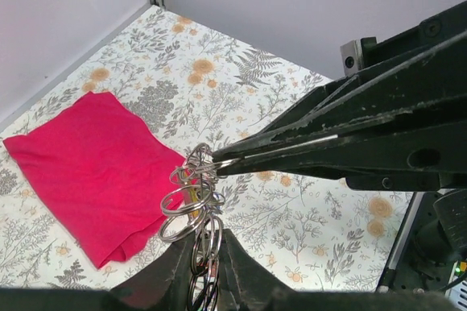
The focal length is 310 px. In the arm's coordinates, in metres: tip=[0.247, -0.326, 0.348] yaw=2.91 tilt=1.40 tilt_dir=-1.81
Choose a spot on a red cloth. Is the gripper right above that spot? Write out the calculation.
Red cloth: at (93, 163)
Spot straight below the gripper: (203, 235)
Offset right in the image ≈ -0.185 m
Offset up in the image ≈ 0.263 m
Image right, in the arm's axes = (cos(yaw), sin(yaw)) = (cos(2.91), sin(2.91)) = (-0.973, 0.230)
Image up, in the arm's axes = (-sin(yaw), cos(yaw)) = (-0.230, -0.973)
Move = offset right * image right + offset up * image up = -0.185 * (-0.973, 0.230) + 0.263 * (-0.230, -0.973) = (0.120, -0.298) m
Target = tip + move = (0.247, -0.326) + (0.120, -0.298) = (0.367, -0.624) m
Length of the move = sqrt(0.120^2 + (-0.298)^2) = 0.321 m
Lined up (within 0.02 m)? 0.321 >= 0.02, so no
